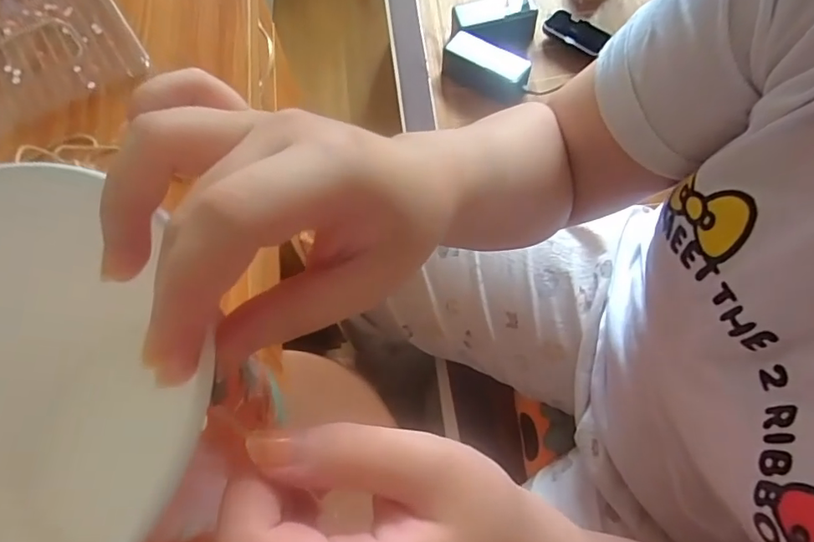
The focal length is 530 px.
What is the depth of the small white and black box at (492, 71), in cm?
81.2
